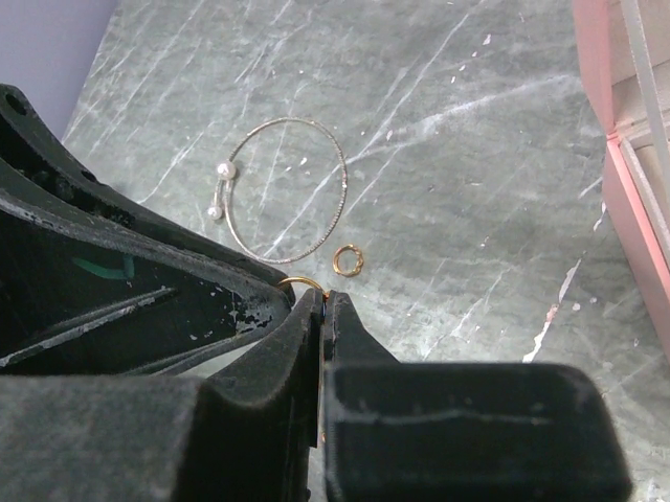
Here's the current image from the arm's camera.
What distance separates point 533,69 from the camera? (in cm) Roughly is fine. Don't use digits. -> twenty-six centimetres
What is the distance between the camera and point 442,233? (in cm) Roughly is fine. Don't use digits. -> twenty-seven centimetres
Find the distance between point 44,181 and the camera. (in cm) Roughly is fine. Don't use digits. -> fourteen centimetres
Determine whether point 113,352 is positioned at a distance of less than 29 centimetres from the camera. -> yes
